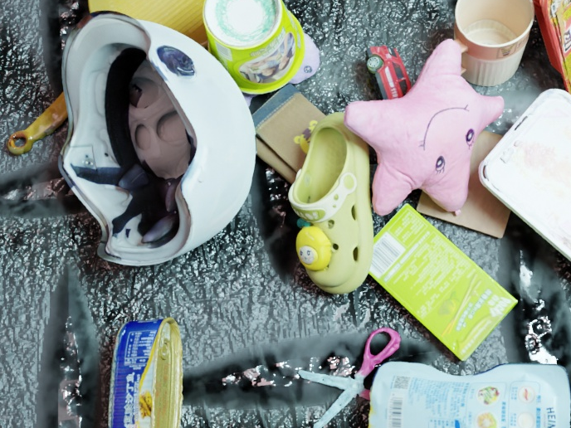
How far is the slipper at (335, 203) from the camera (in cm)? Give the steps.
Opposite edges: (326, 116), (335, 294)
Physical span across the view ≈ 18.5 cm
Apparent span = √((335 - 326)² + (294 - 116)²) = 178 px
Focal length ≈ 760 px
Distance = focal length · physical span / apparent span = 760 · 18.5 / 178 = 79.0 cm
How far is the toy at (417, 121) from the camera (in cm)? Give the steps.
Opposite edges: (448, 39), (448, 212)
Physical span across the view ≈ 18.1 cm
Apparent span = 212 - 39 = 173 px
Distance = focal length · physical span / apparent span = 760 · 18.1 / 173 = 79.5 cm
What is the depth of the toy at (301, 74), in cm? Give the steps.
Opposite edges: (249, 105), (314, 42)
Physical span across the view ≈ 10.6 cm
Apparent span = √((314 - 249)² + (105 - 42)²) = 91 px
Distance = focal length · physical span / apparent span = 760 · 10.6 / 91 = 88.5 cm
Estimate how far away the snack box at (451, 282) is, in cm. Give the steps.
Opposite edges: (380, 229), (491, 331)
Physical span across the view ≈ 15.9 cm
Apparent span = √((491 - 380)² + (331 - 229)²) = 151 px
Distance = focal length · physical span / apparent span = 760 · 15.9 / 151 = 80.0 cm
